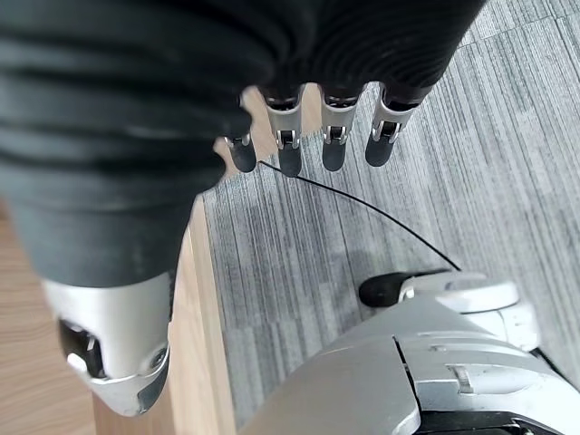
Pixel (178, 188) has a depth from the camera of 6.2 cm.
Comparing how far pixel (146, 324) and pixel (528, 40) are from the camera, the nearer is pixel (146, 324).
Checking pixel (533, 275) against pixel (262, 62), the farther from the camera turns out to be pixel (533, 275).
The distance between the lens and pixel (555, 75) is 50.2 cm.
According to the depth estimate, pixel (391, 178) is 57.7 cm from the camera.
